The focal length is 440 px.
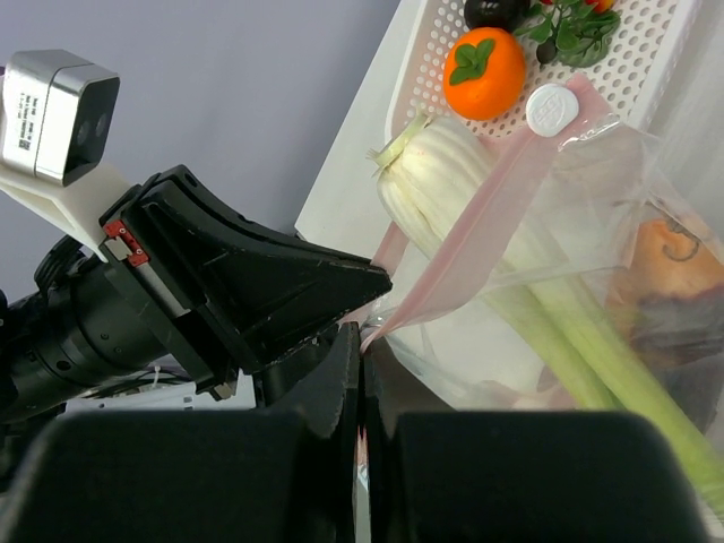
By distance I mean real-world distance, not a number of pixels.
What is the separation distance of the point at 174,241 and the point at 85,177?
0.044 metres

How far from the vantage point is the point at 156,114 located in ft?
1.781

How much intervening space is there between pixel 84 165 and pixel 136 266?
4.6cm

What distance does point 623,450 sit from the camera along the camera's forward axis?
0.032 meters

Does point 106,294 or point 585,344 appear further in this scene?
point 585,344

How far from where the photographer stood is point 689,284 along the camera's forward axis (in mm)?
294

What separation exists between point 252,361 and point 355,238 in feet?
1.289

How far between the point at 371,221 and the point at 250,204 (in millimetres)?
223

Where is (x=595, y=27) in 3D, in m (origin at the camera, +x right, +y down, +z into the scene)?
(0.202, -0.220, 0.386)

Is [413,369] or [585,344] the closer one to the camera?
[585,344]

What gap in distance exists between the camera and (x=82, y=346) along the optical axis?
0.198 metres

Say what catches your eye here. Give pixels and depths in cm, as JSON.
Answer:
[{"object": "orange", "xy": [485, 70], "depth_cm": 40.5}]

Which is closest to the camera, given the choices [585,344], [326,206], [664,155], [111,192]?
[111,192]

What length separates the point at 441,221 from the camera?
194 millimetres

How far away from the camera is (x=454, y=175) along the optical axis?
18.8 cm

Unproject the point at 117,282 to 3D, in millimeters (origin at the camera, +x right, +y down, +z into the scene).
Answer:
(-102, 2, 179)

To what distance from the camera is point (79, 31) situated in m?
0.458

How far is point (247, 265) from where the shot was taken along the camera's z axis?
0.663 feet
